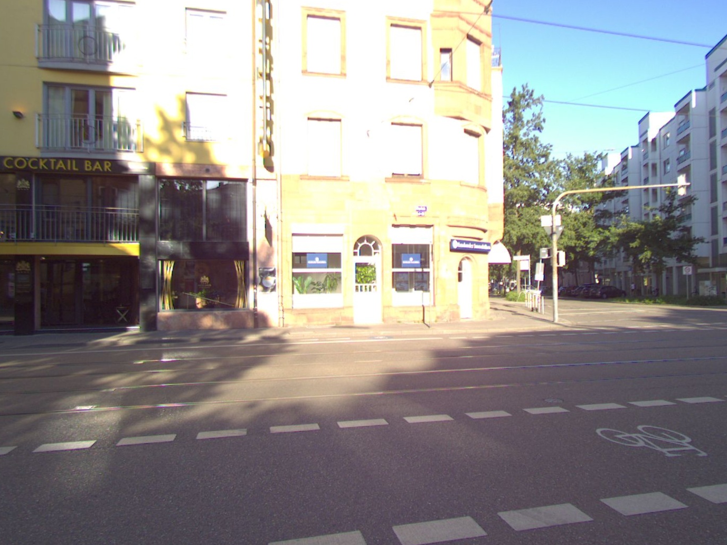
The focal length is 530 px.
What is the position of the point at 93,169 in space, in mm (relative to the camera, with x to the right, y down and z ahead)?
(-8389, -3106, 16694)

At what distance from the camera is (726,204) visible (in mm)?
39955

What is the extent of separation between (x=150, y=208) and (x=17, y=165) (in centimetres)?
396

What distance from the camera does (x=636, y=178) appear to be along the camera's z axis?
64464mm

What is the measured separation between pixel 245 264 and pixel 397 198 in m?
5.73

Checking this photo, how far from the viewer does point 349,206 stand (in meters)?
18.5

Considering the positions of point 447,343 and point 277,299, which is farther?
point 277,299

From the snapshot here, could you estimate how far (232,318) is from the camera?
1758cm

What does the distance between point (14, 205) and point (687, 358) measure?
18703 mm

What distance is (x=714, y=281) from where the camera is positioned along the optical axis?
4457 cm

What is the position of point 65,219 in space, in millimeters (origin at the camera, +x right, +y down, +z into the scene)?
(-9161, -1601, 16584)

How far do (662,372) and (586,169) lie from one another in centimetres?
6292

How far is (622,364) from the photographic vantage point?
30.4ft

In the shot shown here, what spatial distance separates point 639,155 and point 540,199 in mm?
16196

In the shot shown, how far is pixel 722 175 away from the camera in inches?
1589

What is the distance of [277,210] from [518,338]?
28.9ft

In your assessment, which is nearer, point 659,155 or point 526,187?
point 526,187

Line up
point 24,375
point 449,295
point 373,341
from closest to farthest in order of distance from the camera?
point 24,375 < point 373,341 < point 449,295

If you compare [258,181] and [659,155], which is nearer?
[258,181]

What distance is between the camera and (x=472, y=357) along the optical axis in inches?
419

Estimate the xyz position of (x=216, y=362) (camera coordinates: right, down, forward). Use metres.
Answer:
(-2.87, 1.72, 10.44)

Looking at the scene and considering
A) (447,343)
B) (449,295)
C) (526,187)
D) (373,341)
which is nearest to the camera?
(447,343)

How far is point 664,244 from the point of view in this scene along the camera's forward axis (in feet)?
133
